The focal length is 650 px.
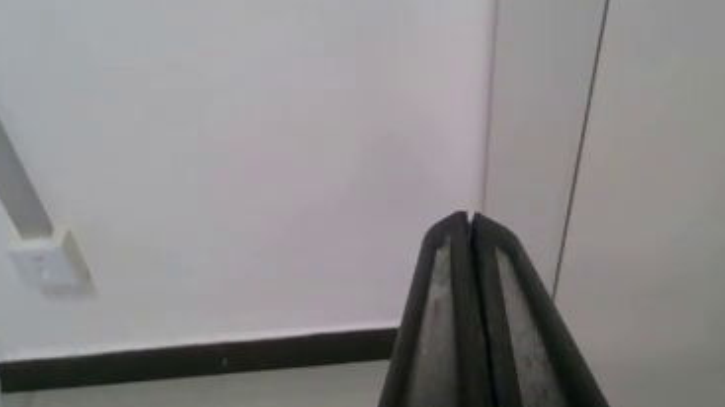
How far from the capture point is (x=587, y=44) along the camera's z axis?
1.295 feet

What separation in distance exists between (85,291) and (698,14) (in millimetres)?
739

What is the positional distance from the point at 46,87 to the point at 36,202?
141 millimetres

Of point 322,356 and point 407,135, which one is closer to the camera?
point 407,135

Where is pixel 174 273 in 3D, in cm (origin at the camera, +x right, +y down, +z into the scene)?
(-23.3, 8.8, 81.8)

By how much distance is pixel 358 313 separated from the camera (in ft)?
2.884

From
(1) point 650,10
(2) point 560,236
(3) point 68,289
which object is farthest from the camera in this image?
(3) point 68,289

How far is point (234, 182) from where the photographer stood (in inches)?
29.38

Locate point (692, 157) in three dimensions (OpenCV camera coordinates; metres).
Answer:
(0.238, -0.034, 0.453)

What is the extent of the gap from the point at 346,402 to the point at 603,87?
2.005ft

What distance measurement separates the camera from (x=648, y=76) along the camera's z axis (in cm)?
41.0

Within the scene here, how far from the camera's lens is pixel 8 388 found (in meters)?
0.908

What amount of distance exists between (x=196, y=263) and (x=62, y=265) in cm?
14.8

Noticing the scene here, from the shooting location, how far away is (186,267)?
0.815 m

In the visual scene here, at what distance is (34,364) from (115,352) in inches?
4.24

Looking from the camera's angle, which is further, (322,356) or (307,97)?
(322,356)

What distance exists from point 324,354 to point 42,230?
1.276 ft

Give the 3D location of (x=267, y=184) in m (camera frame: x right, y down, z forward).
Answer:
(-0.108, -0.020, 0.750)

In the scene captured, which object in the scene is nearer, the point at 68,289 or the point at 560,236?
the point at 560,236

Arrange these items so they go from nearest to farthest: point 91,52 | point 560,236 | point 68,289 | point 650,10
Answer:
point 650,10 → point 560,236 → point 91,52 → point 68,289

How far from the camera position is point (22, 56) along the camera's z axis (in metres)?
0.657

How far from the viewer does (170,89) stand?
682mm

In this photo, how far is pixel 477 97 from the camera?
0.694 metres
